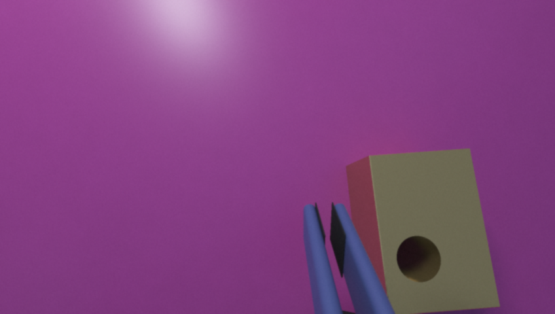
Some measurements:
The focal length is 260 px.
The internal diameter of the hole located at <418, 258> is 3 centimetres.
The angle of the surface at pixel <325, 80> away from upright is 90°.
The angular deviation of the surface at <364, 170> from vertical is 0°.
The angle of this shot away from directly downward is 9°.
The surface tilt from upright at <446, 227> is 90°.
